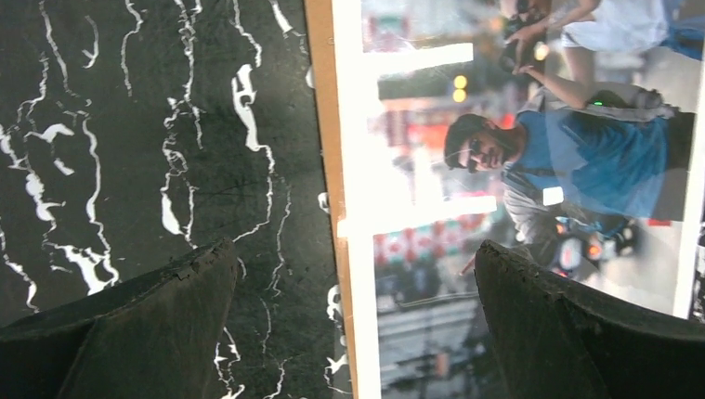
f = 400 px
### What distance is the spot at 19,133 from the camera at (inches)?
About 8.9 inches

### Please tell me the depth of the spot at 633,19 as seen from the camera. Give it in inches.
About 11.0 inches

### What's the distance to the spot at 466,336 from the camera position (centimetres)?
About 31.0 centimetres

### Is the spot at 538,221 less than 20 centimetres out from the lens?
No

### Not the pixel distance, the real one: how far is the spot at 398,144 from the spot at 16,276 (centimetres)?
About 24.8 centimetres

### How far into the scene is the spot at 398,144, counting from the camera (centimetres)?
About 26.7 centimetres

